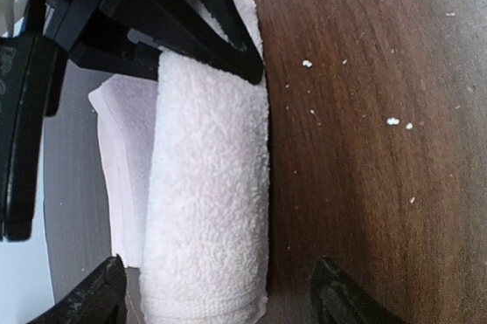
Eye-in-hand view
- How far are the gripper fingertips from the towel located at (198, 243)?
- Roughly 0.014 metres.
